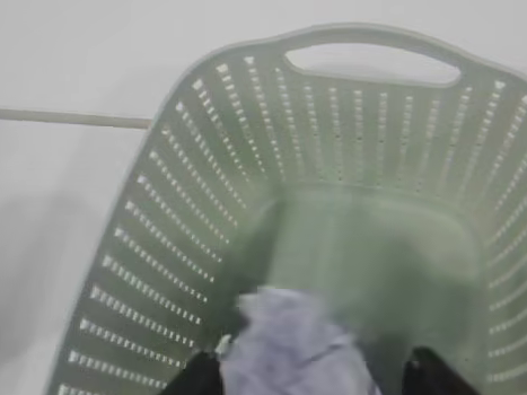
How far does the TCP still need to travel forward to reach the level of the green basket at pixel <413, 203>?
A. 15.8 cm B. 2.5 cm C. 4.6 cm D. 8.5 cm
A
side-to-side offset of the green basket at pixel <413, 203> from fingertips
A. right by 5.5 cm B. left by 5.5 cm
A
